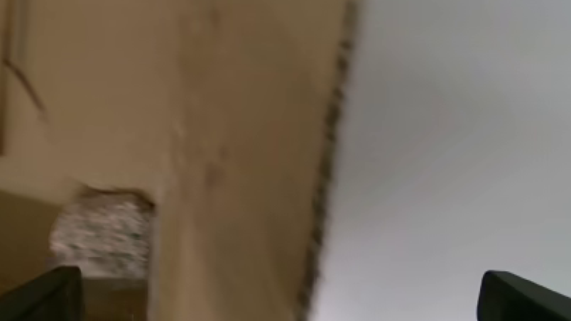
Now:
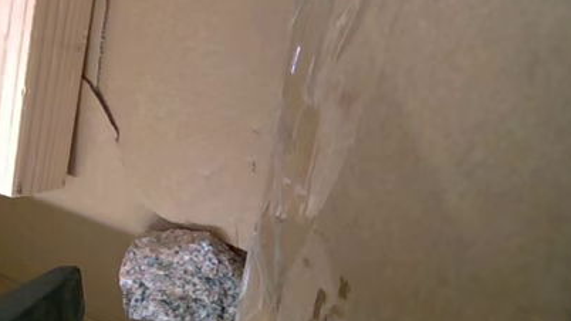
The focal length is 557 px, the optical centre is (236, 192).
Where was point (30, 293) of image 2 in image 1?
on the gripper
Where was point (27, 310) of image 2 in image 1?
on the gripper
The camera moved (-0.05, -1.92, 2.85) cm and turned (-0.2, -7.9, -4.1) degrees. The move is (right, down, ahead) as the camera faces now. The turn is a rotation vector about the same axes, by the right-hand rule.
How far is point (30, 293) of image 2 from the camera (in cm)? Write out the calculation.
In image 1: it moves with the camera, so can't triangulate
Depth by eye ≈ 9.1 cm
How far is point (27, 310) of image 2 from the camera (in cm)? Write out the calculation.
In image 1: it moves with the camera, so can't triangulate
Depth by eye ≈ 8.3 cm
